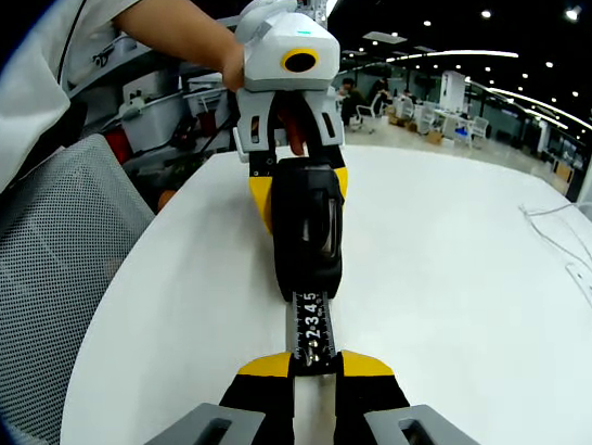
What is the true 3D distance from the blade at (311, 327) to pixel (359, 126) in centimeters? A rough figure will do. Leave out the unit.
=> 400
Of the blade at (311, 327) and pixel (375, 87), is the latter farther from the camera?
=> Yes.
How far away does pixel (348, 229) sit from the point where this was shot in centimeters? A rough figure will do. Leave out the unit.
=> 22
